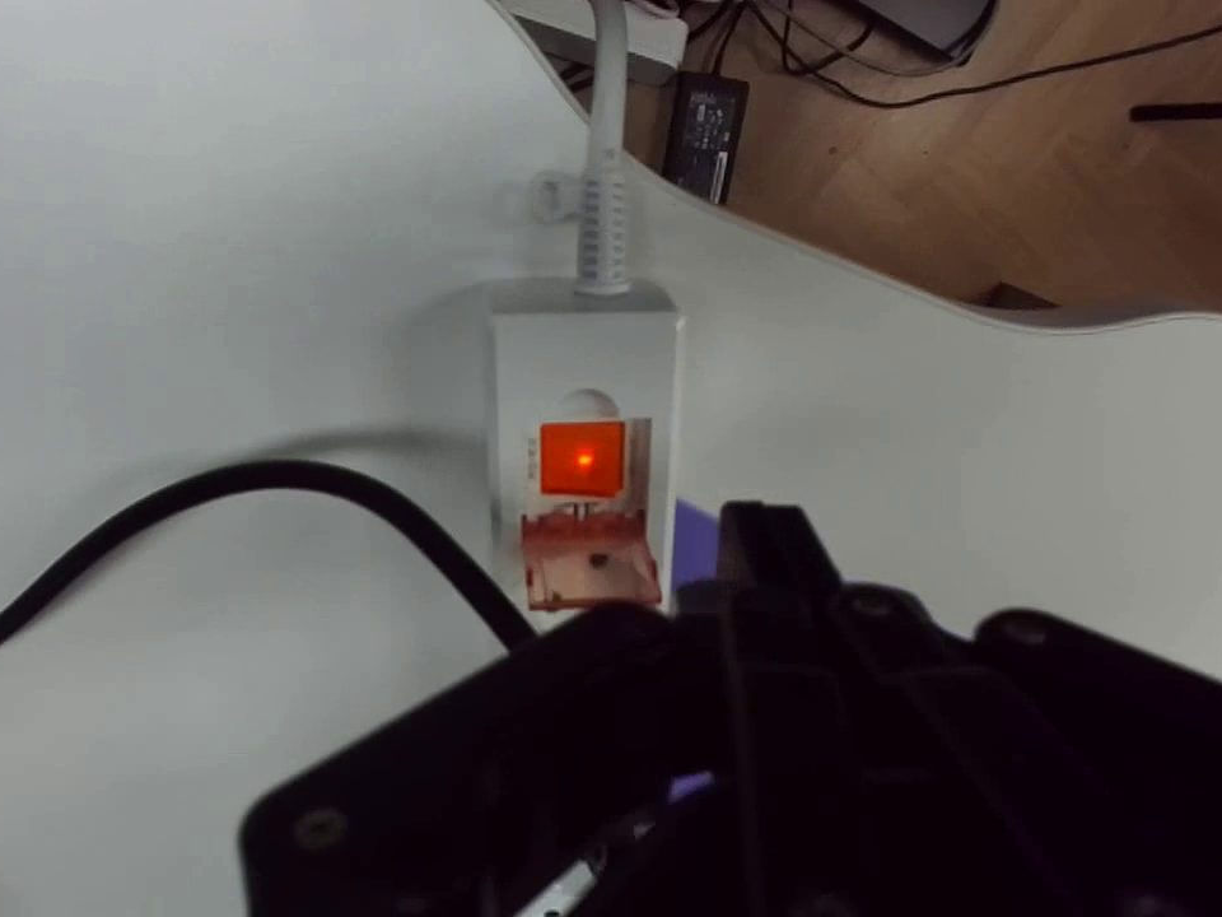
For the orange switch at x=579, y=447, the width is 2.1cm.
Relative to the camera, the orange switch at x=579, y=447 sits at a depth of 23.6cm.
